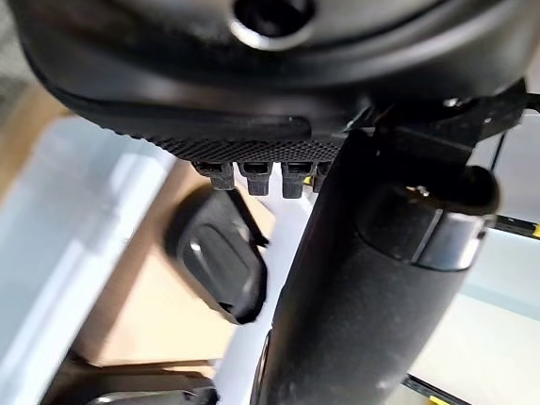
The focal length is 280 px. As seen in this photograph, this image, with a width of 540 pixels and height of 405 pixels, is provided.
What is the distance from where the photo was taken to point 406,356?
0.225ft

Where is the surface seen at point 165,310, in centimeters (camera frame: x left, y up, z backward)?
(14.1, -14.7, -38.8)

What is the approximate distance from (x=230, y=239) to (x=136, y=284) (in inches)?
5.43

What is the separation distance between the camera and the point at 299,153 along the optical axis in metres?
0.09

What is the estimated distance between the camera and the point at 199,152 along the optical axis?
0.320 ft

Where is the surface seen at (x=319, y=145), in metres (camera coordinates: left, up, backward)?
(-0.015, 0.016, -0.082)

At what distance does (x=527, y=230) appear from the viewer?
711 mm

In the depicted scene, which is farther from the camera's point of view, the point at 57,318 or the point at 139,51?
the point at 57,318

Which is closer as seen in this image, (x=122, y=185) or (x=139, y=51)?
(x=139, y=51)

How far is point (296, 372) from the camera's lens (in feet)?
0.25

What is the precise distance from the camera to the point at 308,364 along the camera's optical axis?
0.07 m

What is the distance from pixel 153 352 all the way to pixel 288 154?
40.2cm

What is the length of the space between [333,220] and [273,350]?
44 mm

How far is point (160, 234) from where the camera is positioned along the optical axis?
36.7 cm

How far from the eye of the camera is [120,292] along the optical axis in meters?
0.35

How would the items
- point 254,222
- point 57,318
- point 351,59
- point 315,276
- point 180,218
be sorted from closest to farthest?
point 351,59
point 315,276
point 57,318
point 180,218
point 254,222

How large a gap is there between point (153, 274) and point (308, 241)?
0.34m

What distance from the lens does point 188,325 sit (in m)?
0.43

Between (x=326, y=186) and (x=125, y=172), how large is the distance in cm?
24.7

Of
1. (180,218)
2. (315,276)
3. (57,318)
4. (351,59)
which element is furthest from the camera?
(180,218)

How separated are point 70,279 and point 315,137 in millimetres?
261

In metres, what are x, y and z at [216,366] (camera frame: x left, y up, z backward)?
(0.103, -0.317, -0.541)
